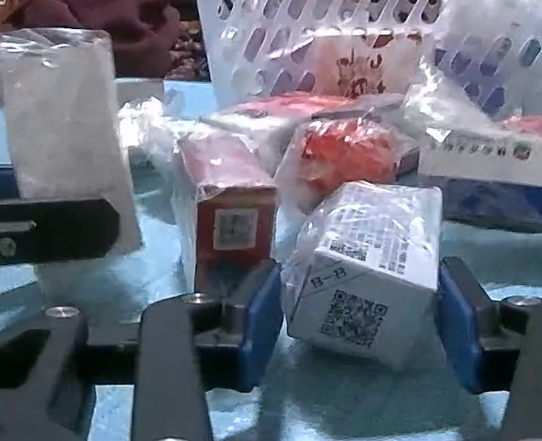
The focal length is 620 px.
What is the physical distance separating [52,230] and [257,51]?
9.15 inches

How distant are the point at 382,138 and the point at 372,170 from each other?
0.013m

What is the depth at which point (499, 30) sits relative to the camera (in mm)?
294

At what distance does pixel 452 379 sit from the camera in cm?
14.1

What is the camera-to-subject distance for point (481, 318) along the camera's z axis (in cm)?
9.9

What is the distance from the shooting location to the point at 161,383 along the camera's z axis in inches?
3.05

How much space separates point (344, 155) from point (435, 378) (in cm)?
9.6

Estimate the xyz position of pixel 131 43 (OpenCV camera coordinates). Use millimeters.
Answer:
(-261, -313, 1083)

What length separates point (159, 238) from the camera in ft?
0.812

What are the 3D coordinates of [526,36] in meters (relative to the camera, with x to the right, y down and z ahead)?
(0.130, -0.093, 0.289)

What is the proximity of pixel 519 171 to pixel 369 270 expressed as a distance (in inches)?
4.11

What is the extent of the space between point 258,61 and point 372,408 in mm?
272

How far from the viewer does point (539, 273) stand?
197mm

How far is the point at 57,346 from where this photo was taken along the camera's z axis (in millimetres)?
85

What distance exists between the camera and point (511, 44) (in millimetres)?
294

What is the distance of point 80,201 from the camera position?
0.584 feet

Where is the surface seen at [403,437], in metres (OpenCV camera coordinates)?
(0.029, 0.051, 0.135)

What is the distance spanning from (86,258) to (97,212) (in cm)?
1.4
